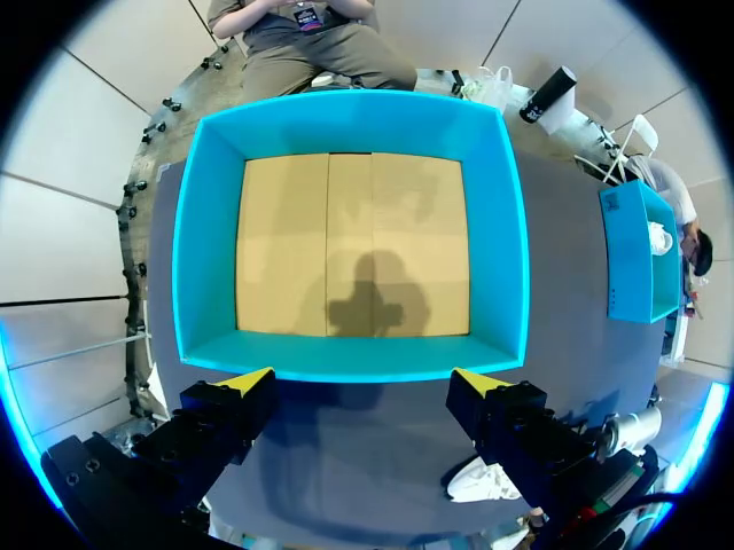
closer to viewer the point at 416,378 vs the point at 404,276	the point at 416,378
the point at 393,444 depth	13.5 inches
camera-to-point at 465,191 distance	13.3 inches
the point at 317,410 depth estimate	13.5 inches
